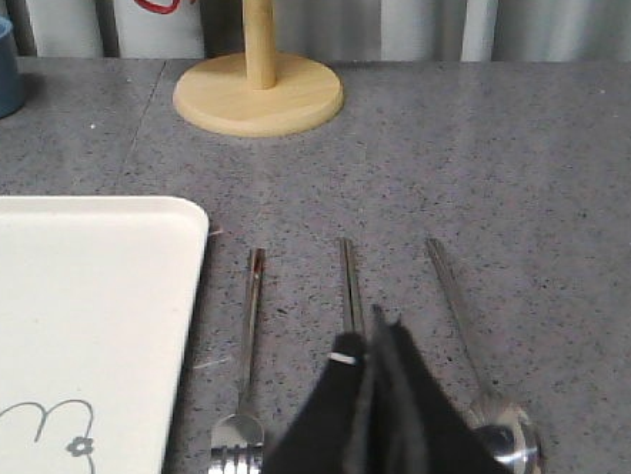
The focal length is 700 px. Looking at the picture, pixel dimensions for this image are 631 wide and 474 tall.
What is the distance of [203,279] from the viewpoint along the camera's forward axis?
43.6 centimetres

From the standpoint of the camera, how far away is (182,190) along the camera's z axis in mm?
510

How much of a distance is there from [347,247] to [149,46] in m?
0.353

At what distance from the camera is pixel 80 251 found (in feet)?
1.487

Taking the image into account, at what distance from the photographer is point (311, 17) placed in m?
0.691

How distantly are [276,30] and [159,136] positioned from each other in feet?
0.626

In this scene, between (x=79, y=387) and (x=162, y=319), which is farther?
(x=162, y=319)

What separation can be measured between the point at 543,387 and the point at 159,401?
196mm

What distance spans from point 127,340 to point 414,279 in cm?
17.0

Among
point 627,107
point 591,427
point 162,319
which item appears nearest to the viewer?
point 591,427

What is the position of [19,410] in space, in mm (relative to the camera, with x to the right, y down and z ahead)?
(-142, 83, 359)

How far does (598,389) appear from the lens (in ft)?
1.204

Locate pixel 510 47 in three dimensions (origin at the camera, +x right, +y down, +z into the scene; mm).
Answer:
(201, -195, 705)

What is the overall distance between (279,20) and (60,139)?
24.3 cm

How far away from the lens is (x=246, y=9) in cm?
57.9

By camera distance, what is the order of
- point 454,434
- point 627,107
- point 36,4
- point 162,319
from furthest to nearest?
point 36,4
point 627,107
point 162,319
point 454,434

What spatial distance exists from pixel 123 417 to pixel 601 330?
262 mm

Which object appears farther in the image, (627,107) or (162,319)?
(627,107)

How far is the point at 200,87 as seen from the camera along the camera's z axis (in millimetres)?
614

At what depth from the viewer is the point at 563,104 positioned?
2.041ft

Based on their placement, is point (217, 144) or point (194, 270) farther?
point (217, 144)

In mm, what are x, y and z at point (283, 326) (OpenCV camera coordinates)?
(-18, 50, 404)

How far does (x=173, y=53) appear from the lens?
0.697m
